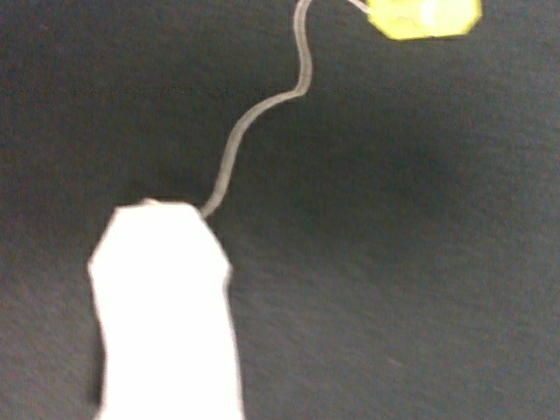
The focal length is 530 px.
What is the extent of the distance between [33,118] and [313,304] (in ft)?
0.304

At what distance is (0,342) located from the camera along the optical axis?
0.489 ft

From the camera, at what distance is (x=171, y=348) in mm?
139

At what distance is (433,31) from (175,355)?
0.355 ft

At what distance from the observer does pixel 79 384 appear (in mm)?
149

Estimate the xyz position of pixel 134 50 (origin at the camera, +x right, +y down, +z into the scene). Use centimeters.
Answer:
(-4.0, -4.4, 14.9)

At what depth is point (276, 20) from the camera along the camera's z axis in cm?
14.8

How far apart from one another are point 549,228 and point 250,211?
0.081 meters

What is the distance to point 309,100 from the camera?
14.7 cm

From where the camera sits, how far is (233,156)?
14.8 centimetres

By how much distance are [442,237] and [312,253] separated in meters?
0.036

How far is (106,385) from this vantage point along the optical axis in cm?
14.5

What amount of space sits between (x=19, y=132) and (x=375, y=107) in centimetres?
9.8

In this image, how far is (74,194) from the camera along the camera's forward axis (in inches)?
5.87

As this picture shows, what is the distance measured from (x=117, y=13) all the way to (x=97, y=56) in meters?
0.013

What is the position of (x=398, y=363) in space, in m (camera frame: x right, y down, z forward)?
(0.032, 0.042, 0.146)

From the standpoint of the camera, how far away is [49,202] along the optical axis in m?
0.149

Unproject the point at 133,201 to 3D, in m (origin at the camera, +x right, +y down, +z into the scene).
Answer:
(-0.040, -0.002, 0.148)
